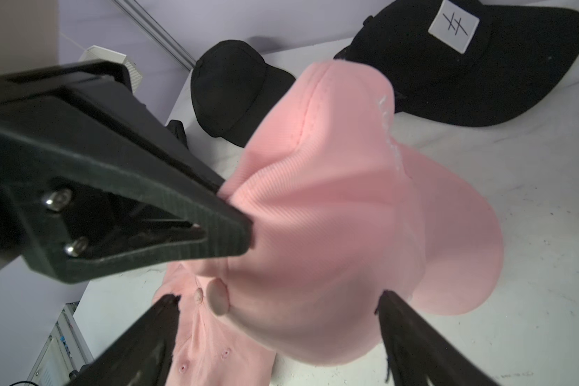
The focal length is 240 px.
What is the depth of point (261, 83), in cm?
48.3
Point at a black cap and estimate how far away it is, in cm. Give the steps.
Pixel: (238, 86)
Endpoints: (202, 127), (259, 54)
Apparent size = √((259 - 202)² + (127 - 54)²) = 93 px
True size ≈ 18.9 cm
Depth = focal length × true size / apparent size = 240 × 18.9 / 93 = 48.8 cm
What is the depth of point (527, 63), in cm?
25.4
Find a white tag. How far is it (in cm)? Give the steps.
Pixel: (453, 25)
Endpoints: (436, 16), (472, 37)
Apparent size = √((472 - 436)² + (37 - 16)²) = 42 px
True size ≈ 5.0 cm
Depth = focal length × true size / apparent size = 240 × 5.0 / 42 = 28.6 cm
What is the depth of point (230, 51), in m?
0.474
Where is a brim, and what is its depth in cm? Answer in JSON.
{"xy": [538, 37], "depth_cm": 26.0}
